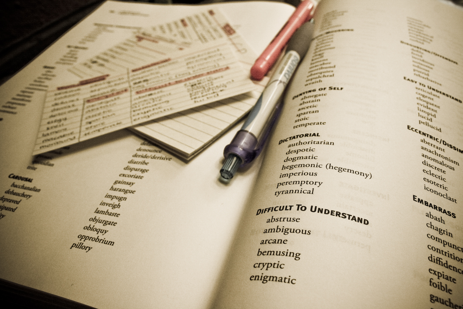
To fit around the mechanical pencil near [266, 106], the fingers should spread 0.013 m.
